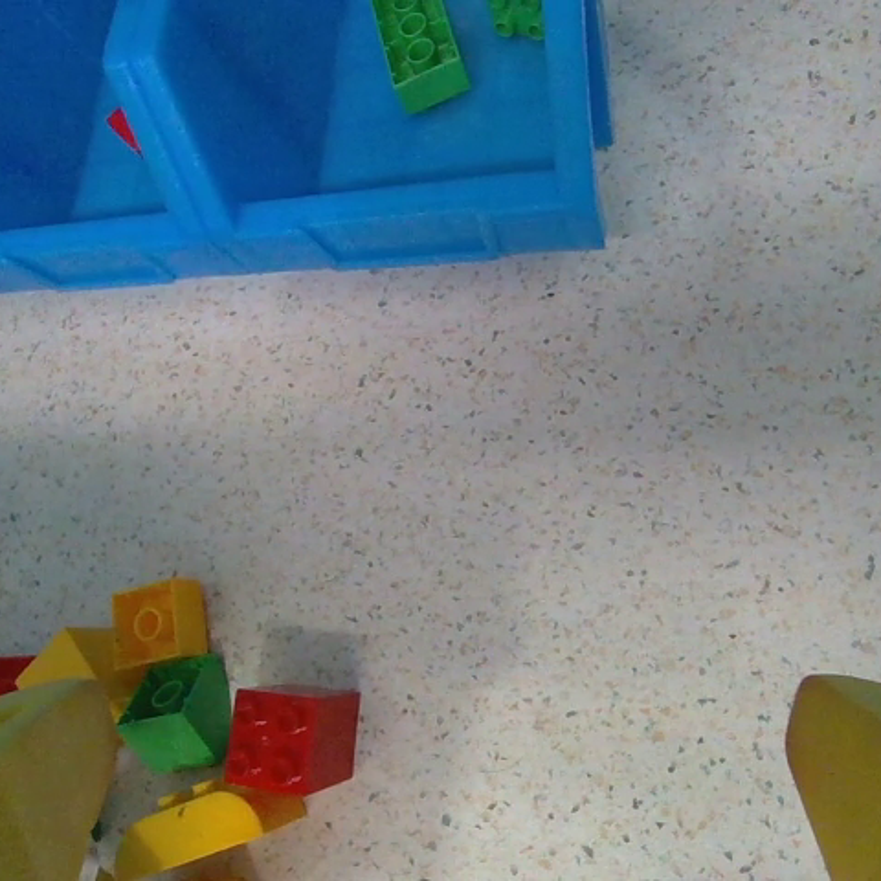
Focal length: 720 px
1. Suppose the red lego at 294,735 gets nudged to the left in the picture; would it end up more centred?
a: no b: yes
a
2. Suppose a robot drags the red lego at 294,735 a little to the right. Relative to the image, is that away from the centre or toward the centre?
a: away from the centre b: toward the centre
b
